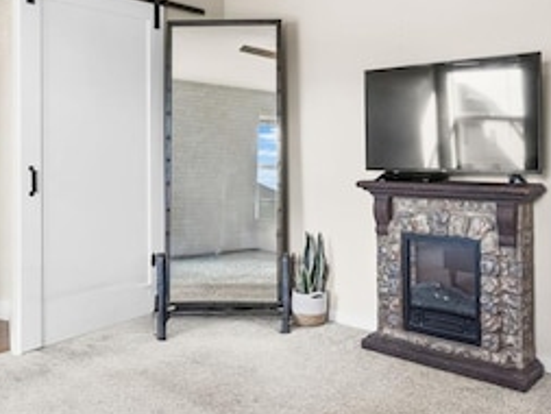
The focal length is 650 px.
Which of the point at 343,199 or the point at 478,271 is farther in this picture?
the point at 343,199

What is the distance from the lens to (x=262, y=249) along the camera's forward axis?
430 cm

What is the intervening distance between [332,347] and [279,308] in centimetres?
57

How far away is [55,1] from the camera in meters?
3.78

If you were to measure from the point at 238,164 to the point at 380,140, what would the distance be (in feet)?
3.42

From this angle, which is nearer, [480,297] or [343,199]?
[480,297]

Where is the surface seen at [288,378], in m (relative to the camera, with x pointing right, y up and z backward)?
(0.08, -0.82, -3.25)

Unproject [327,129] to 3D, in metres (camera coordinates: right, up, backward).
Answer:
(0.35, 0.51, -4.17)

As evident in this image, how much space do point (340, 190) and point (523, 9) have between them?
1.57m

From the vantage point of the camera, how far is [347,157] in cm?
407

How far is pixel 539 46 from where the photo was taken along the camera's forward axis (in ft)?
10.3

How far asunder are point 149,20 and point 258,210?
145 cm

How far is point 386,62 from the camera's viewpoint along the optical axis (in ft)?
12.5

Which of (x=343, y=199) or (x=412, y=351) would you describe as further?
(x=343, y=199)

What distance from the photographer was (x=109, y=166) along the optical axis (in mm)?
4156

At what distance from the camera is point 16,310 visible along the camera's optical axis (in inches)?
147

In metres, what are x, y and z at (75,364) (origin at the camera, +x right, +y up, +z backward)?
(-1.03, -0.81, -3.55)

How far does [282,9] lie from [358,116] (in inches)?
40.2

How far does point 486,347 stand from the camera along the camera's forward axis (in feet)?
10.5

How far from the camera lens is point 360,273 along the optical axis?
160 inches

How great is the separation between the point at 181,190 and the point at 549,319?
7.73ft
